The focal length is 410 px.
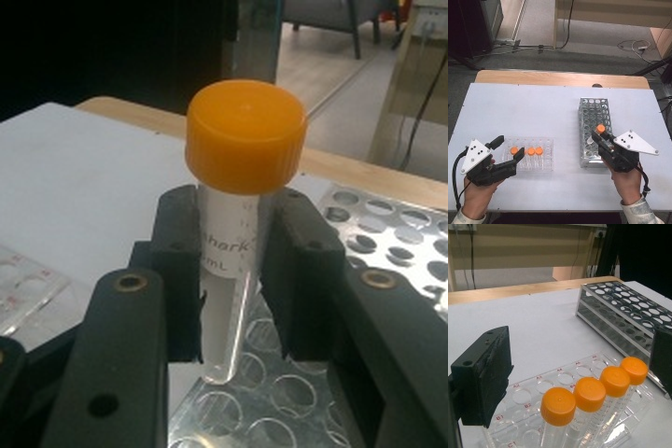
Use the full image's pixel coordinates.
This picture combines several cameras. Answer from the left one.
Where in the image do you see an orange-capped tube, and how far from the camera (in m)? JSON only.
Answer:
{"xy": [230, 271], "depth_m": 0.084}

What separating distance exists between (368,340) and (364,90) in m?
2.96

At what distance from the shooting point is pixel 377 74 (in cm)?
302.6

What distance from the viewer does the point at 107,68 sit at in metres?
1.25

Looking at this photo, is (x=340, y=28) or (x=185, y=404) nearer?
(x=185, y=404)

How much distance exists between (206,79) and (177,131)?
105.3cm

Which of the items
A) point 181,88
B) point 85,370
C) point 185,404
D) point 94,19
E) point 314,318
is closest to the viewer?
point 85,370

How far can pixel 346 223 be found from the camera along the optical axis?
27.6 centimetres

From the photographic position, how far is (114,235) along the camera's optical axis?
1.204 feet

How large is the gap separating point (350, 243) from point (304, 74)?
293.4cm

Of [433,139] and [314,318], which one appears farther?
[433,139]

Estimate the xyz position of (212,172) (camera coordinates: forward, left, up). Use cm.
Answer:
(6.3, 0.2, 0.8)

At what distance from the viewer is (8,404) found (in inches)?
1.99

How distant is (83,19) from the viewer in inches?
43.76

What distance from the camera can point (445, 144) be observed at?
81.68 inches

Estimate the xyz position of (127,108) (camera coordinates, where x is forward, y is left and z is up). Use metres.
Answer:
(0.632, 0.152, 0.181)

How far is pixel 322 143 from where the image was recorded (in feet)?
6.87

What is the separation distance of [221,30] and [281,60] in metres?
1.87
